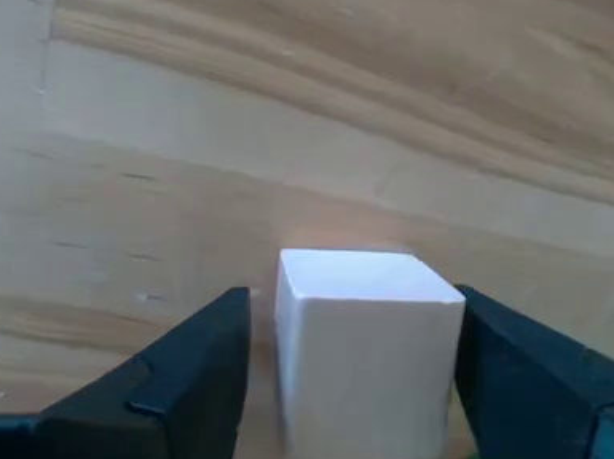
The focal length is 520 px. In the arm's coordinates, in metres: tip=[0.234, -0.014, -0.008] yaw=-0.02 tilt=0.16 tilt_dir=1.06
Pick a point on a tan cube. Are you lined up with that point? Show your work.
Tan cube: pixel (367, 368)
Where the gripper would land: (355, 305)
Offset right in the image ≈ -0.002 m
Offset up in the image ≈ -0.002 m
Image right, in the arm's axes = (cos(yaw), sin(yaw)) = (cos(-0.02), sin(-0.02)) = (1.000, -0.020)
Image up, in the arm's axes = (-sin(yaw), cos(yaw)) = (0.020, 1.000)
Move = offset right × image right + offset up × image up = -0.002 × (1.000, -0.020) + (-0.002) × (0.020, 1.000) = (-0.002, -0.002) m
Goal = tip + move = (0.234, -0.014) + (-0.002, -0.002) = (0.232, -0.016) m
Length of the move = √((-0.002)² + (-0.002)²) = 0.003 m
Lined up (within 0.02 m)? 0.003 < 0.02, so yes
